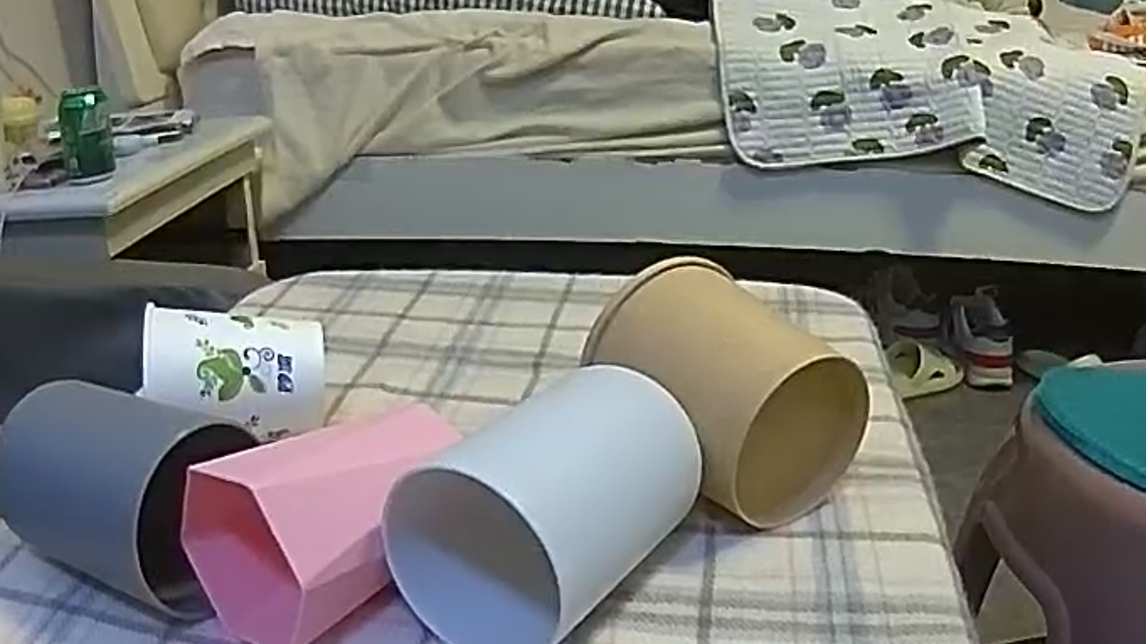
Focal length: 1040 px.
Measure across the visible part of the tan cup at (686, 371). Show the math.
Physical size ~ 11.5 cm
Edges: (603, 314), (840, 477)
Size in pixels = sqrt((840 - 603)**2 + (477 - 314)**2) = 288 px
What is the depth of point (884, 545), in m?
0.39
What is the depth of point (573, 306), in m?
0.62
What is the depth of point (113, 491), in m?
0.31
